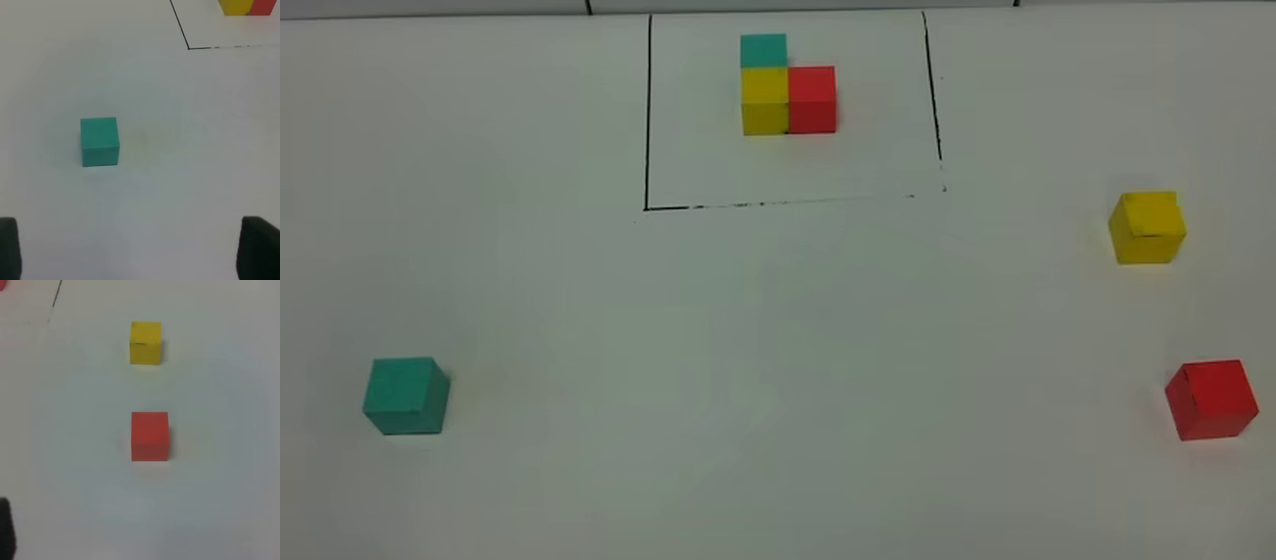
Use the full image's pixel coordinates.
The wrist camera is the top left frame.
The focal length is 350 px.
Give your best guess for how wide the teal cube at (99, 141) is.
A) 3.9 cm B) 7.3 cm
A)

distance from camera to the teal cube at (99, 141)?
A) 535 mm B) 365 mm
B)

